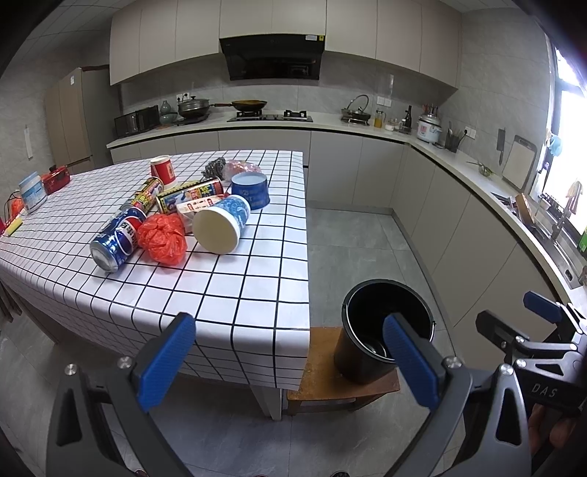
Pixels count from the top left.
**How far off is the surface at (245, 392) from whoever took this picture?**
The surface at (245, 392) sits about 88.7 cm away.

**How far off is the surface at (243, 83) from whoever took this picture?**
The surface at (243, 83) sits about 176.5 cm away.

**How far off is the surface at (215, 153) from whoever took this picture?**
The surface at (215, 153) sits about 71.1 cm away.

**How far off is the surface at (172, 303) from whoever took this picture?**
The surface at (172, 303) sits about 24.5 cm away.

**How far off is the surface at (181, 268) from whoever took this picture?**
The surface at (181, 268) sits about 29.3 cm away.

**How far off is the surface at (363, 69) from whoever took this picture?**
The surface at (363, 69) sits about 158.6 cm away.

